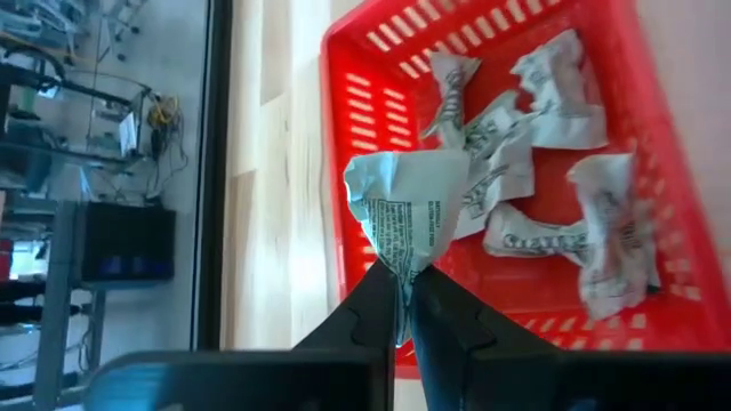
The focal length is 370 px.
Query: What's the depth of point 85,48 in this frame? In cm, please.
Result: about 326.8 centimeters
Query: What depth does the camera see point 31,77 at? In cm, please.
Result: about 257.2 centimeters
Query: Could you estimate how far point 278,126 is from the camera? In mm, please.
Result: about 290 millimeters
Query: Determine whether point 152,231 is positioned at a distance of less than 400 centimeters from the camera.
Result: yes
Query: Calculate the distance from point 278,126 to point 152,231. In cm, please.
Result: about 237.9 centimeters
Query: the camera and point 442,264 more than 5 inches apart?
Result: yes
